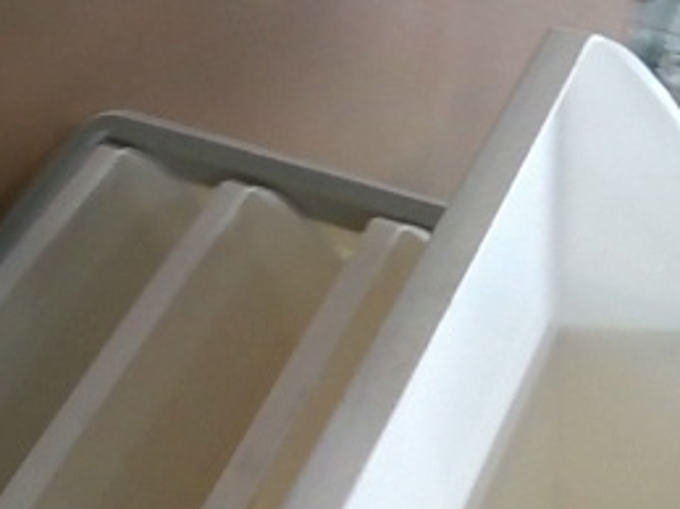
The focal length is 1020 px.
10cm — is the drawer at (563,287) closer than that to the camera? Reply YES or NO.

NO

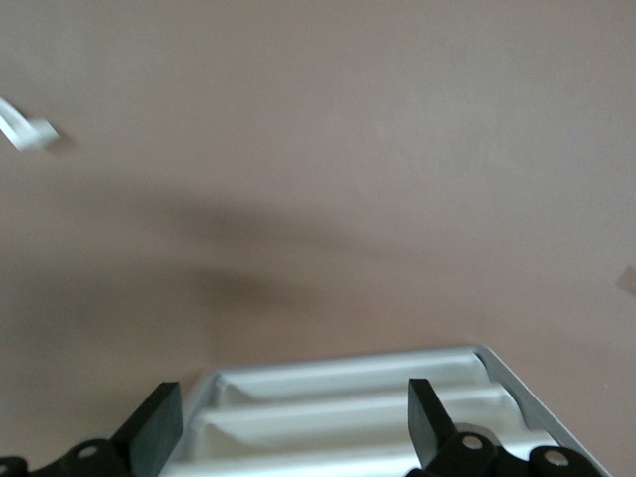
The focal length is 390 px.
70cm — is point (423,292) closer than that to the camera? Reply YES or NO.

YES

